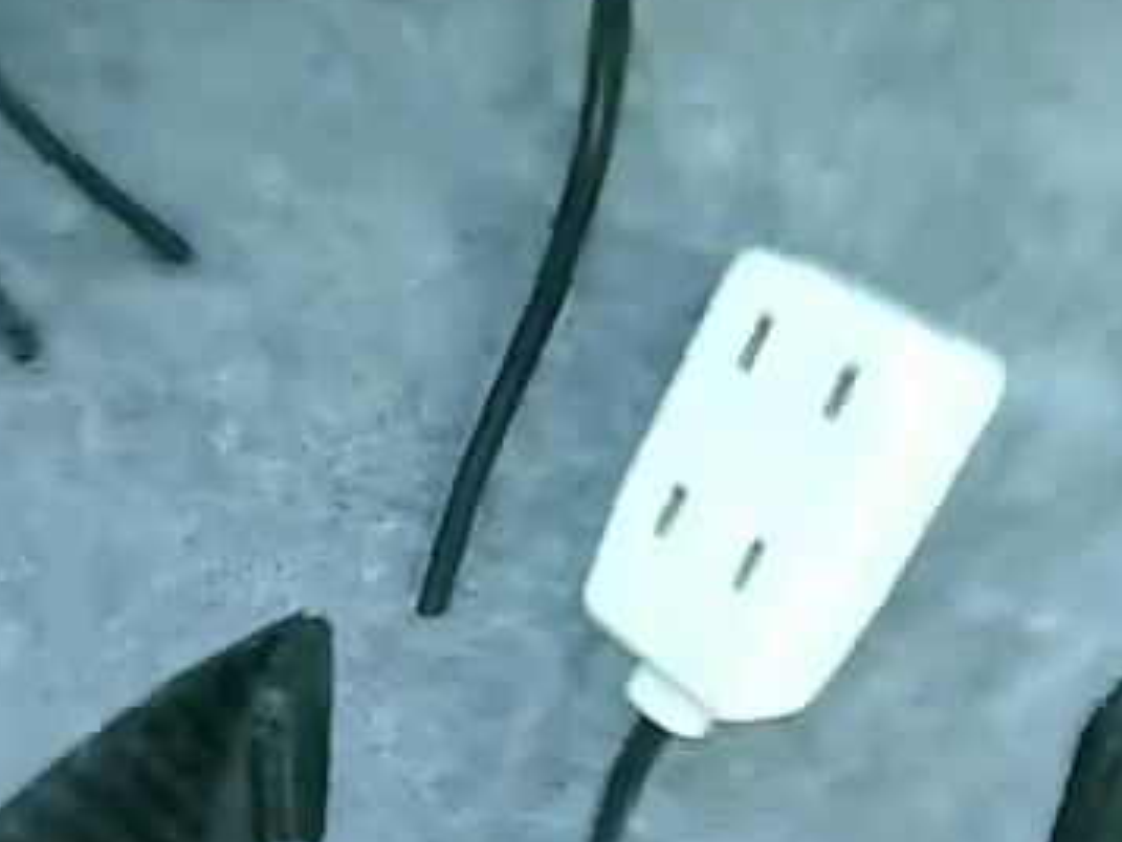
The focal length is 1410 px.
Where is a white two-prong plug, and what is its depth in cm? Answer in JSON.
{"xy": [818, 422], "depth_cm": 16.2}
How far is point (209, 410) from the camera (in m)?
0.20
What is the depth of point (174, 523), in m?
0.20
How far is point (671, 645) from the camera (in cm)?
17.5
